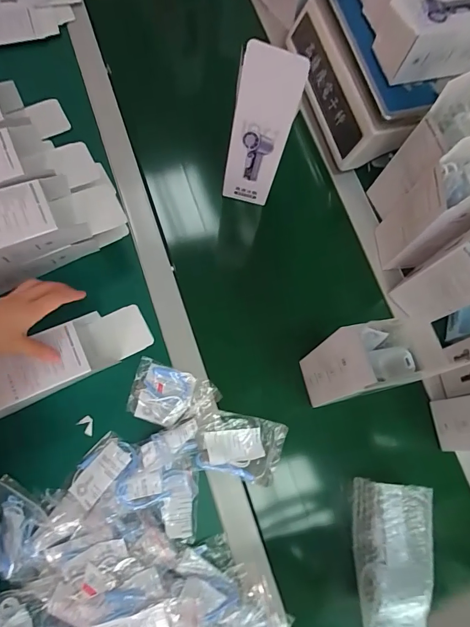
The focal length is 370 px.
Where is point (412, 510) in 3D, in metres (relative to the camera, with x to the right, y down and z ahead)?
(0.214, 0.239, 0.440)

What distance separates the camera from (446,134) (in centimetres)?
52.0

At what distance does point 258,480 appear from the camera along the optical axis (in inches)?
18.83

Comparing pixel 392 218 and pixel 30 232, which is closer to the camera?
pixel 30 232

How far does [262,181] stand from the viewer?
586mm

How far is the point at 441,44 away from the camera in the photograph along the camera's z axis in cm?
54.1

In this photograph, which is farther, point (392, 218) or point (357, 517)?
point (392, 218)

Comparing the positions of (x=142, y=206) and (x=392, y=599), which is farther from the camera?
(x=142, y=206)

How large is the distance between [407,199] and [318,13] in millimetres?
342

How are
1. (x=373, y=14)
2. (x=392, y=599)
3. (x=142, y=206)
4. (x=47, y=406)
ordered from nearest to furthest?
(x=392, y=599), (x=47, y=406), (x=373, y=14), (x=142, y=206)

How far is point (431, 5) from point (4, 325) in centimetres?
65.6

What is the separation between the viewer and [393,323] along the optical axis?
416 mm

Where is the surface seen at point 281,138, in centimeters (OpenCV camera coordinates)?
(5.8, -22.0, 50.5)

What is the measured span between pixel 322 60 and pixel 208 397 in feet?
1.86

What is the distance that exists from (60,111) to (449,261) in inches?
24.79

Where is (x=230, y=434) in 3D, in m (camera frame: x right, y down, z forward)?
(-0.007, 0.167, 0.497)

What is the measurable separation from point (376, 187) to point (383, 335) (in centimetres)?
30.4

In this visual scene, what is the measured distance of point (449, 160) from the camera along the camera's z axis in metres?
0.48

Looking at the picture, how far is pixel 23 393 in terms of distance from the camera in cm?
42.4

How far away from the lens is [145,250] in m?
0.97

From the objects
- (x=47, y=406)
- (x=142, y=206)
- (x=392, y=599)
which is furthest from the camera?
(x=142, y=206)

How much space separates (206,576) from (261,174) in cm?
54.9

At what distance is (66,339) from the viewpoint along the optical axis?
17.89 inches
